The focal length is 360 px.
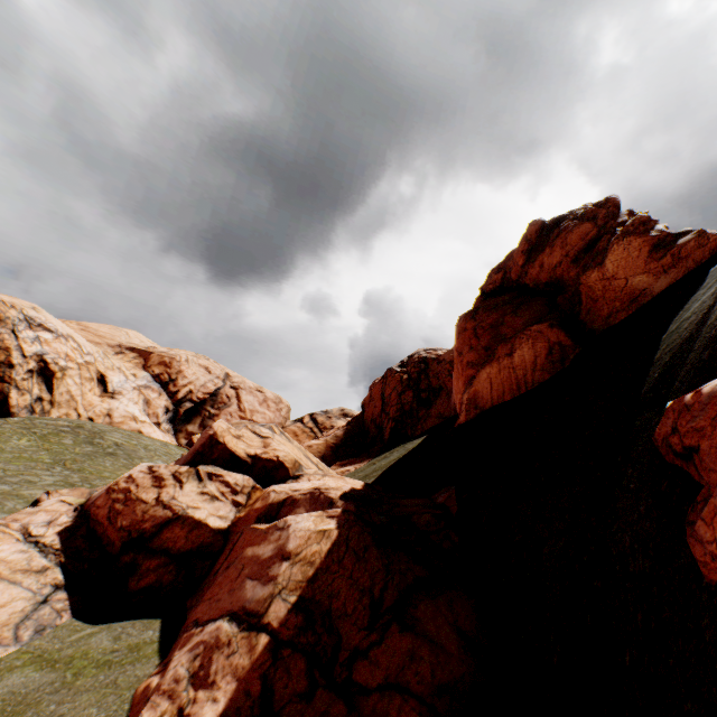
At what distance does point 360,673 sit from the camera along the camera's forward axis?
677 cm

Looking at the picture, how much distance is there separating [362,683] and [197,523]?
8524 mm

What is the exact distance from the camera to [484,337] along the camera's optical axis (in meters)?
18.5

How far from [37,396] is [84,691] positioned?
121 feet

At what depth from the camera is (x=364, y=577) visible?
8648mm

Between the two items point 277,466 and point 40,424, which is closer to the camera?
point 277,466

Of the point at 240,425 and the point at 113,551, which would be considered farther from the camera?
the point at 240,425

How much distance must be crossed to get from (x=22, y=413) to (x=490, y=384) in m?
39.8

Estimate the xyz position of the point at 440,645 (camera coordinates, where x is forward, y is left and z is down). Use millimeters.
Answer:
(6953, -1597, 5573)

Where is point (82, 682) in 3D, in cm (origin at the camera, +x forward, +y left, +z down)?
(825, 636, 746)

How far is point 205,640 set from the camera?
25.5ft

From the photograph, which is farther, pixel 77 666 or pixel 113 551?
pixel 113 551

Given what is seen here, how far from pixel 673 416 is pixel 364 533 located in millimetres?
7513

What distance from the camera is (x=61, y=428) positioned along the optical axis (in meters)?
30.8

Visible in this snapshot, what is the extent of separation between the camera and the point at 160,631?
405 inches

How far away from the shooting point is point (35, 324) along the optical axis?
3616cm

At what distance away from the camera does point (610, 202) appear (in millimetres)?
15789

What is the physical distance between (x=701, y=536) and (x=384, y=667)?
5751mm

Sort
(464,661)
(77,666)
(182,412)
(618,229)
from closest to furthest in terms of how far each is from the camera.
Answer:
(464,661) < (77,666) < (618,229) < (182,412)

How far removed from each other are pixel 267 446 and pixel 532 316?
15.2 meters

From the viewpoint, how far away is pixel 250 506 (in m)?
14.1

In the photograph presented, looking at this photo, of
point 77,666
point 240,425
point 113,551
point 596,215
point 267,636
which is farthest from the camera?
point 240,425

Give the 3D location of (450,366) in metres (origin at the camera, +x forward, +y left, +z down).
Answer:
(35.34, -9.11, 0.83)
